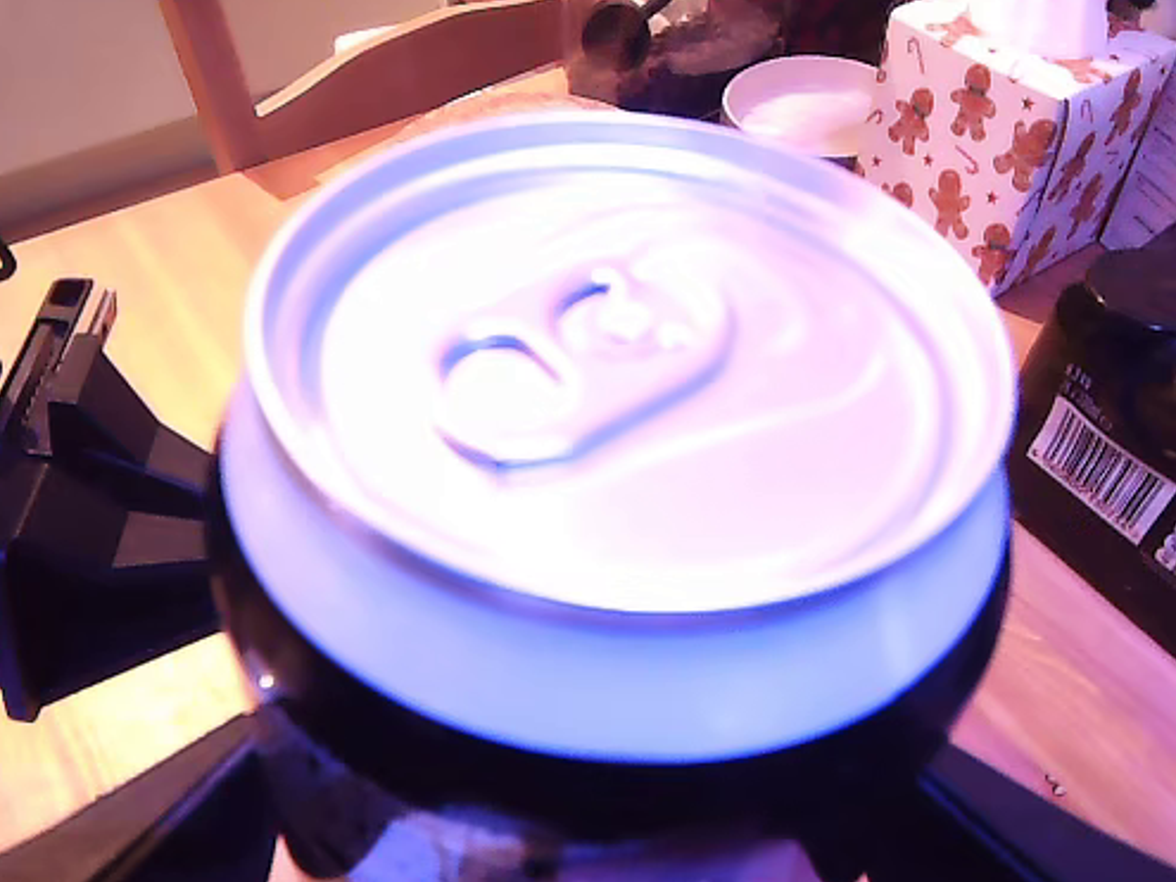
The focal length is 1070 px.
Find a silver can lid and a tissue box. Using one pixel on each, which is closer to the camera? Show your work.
Silver can lid: at (611, 364), depth ≈ 8.7 cm
Tissue box: at (1001, 141), depth ≈ 54.7 cm
Comparison: 8.7 < 54.7
Answer: silver can lid
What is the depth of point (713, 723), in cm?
7.1
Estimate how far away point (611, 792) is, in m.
0.071
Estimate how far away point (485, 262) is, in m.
0.095
